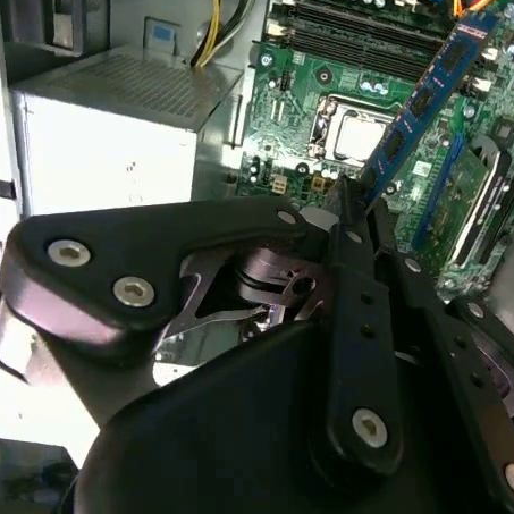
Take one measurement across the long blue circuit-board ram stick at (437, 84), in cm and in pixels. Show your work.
Real span: about 6.8 cm
Edge pixels: (366, 190), (486, 12)
Span in pixels = sqrt((486 - 366)^2 + (190 - 12)^2) = 215 px
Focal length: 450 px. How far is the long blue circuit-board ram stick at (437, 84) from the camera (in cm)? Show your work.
Depth = focal length * real span / span in pixels = 450 * 6.8 / 215 = 14.2 cm
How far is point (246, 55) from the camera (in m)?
0.33
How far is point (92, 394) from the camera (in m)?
0.07
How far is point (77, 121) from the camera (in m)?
0.20
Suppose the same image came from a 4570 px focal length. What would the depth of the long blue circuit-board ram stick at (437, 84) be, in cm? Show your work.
Depth = focal length * real span / span in pixels = 4570 * 6.8 / 215 = 144.5 cm
